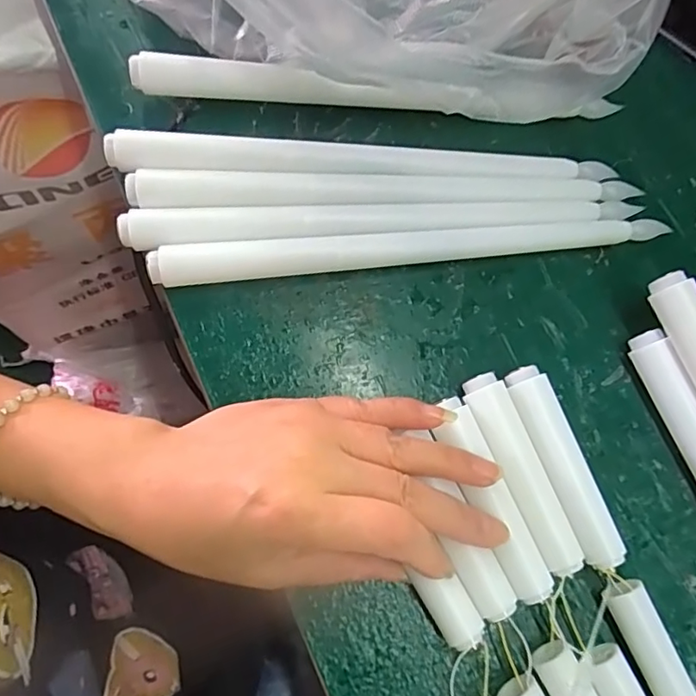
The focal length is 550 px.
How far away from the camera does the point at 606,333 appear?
269 mm

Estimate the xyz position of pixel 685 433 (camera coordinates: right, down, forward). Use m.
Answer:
(0.150, 0.038, 0.244)

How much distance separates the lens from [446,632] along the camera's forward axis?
0.218m

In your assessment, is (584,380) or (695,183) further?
(695,183)

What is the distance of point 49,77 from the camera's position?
38.0 centimetres

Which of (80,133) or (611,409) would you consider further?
(80,133)

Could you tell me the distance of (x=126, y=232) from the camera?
261 mm

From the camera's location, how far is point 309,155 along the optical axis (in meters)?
0.272

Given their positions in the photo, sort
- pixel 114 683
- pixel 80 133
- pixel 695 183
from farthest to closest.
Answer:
1. pixel 80 133
2. pixel 114 683
3. pixel 695 183

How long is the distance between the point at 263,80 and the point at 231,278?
0.353 feet

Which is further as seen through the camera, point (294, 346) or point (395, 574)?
point (294, 346)

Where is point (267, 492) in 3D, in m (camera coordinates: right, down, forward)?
(-0.028, 0.050, 0.192)

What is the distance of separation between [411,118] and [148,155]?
0.447ft

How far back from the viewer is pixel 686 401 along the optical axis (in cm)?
24.4

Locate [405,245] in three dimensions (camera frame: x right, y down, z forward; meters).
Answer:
(0.028, -0.050, 0.267)

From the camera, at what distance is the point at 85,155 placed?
1.677 feet

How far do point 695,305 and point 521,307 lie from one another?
0.239ft

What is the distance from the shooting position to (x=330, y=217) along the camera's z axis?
10.53 inches

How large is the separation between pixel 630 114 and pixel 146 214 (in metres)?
0.258

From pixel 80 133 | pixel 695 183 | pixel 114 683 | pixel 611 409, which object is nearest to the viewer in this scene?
pixel 611 409

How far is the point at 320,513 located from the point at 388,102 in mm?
210

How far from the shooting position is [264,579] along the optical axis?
0.701 feet

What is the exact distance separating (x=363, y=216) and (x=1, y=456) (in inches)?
7.70
